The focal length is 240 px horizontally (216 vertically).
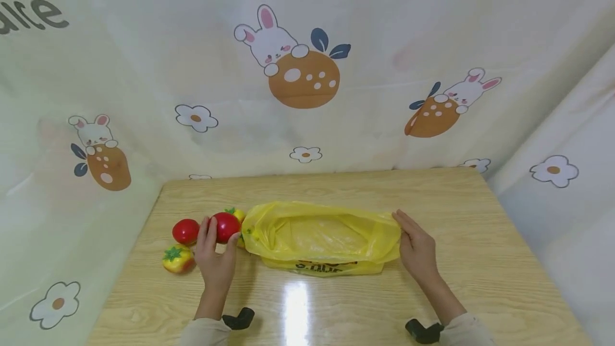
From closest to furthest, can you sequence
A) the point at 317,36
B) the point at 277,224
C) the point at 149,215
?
the point at 317,36 → the point at 277,224 → the point at 149,215

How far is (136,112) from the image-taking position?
0.515m

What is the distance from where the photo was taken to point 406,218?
19.14 inches

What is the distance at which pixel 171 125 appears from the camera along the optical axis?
54.7 cm

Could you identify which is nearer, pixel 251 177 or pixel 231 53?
pixel 231 53

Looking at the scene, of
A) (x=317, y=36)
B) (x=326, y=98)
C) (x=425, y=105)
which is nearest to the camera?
(x=317, y=36)

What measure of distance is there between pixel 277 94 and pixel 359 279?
1.581ft

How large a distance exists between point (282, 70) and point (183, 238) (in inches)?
20.01

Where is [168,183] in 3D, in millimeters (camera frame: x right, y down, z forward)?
(-419, 36, 765)

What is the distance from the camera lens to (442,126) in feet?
1.925

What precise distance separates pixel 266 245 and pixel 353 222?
23.0 centimetres

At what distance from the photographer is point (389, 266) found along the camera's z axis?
542mm

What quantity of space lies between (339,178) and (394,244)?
28.7 cm

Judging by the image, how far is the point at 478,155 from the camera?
692 mm

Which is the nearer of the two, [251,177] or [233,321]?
[233,321]

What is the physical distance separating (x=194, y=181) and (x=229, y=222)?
32.6cm

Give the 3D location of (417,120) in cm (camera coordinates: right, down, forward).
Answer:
(28.8, -14.0, 56.7)

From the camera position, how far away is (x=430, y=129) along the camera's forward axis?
59.2cm

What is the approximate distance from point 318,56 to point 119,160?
0.562 metres

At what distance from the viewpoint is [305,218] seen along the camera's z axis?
0.642 metres

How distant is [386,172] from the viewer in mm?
753

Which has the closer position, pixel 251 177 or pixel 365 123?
pixel 365 123

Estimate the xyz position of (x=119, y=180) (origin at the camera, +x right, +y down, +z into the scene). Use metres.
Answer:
(-0.450, 0.019, 0.598)
